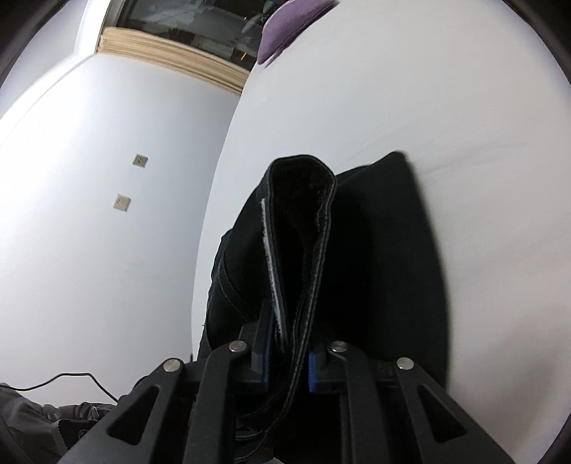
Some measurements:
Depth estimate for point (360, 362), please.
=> around 0.070 meters
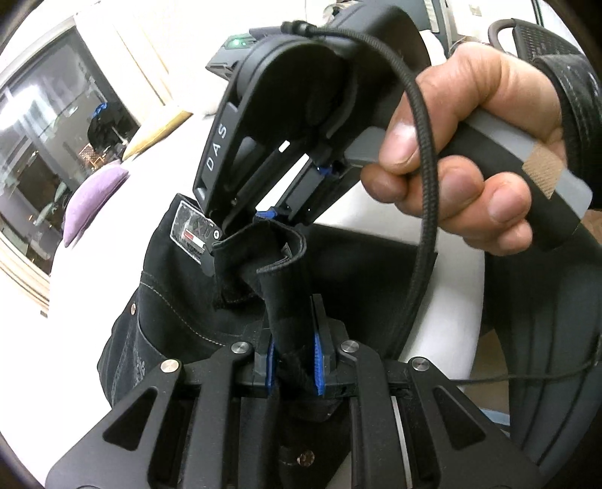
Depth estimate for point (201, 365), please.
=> around 0.066 meters
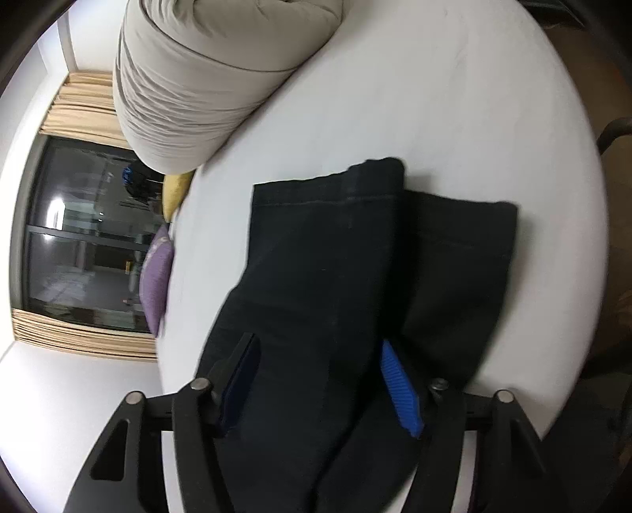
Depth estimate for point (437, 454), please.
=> around 0.045 meters
